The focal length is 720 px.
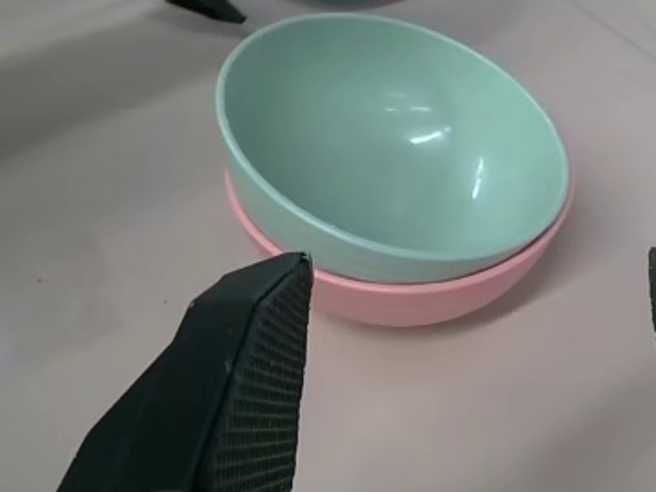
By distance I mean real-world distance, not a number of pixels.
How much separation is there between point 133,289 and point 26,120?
5.24 inches

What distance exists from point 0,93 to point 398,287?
0.895 ft

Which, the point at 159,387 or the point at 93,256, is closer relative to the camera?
the point at 159,387

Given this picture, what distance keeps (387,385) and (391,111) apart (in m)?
0.126

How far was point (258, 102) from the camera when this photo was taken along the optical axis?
29.3cm

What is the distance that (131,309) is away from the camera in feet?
1.022

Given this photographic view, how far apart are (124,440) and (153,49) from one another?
0.391m

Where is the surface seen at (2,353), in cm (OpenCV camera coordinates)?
(-12.7, 4.2, 30.2)

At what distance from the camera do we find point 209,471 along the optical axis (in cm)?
6.3

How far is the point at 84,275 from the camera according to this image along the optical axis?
0.324 m

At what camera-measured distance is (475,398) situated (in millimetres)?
271

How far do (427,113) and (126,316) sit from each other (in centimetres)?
15.8

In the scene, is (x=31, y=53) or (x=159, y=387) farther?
(x=31, y=53)

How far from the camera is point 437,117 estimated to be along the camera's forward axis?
326 mm

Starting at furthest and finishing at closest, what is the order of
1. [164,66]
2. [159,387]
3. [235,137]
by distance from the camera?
[164,66]
[235,137]
[159,387]

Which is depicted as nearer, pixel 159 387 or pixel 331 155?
pixel 159 387

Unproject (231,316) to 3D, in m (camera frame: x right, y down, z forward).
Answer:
(-0.010, 0.007, 0.077)

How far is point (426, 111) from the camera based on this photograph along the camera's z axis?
32.7 cm

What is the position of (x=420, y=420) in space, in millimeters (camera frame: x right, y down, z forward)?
(34, 64, 266)

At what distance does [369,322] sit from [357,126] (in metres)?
0.101

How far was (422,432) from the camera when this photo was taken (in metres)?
0.263

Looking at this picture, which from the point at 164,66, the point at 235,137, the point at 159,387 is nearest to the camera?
the point at 159,387

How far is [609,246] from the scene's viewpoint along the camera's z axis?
1.044 feet
